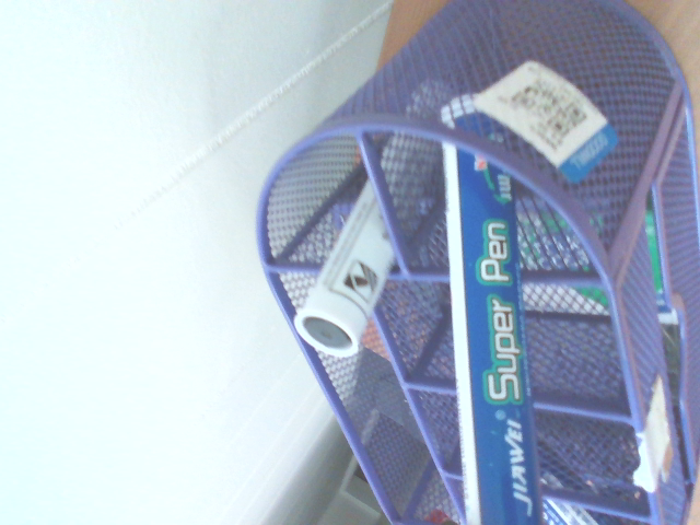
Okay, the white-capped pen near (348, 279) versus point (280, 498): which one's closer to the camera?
white-capped pen near (348, 279)
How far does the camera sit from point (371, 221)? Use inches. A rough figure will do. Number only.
7
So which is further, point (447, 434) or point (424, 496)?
point (424, 496)
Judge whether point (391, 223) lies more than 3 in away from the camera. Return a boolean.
True
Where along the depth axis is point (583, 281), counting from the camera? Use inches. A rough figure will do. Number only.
6
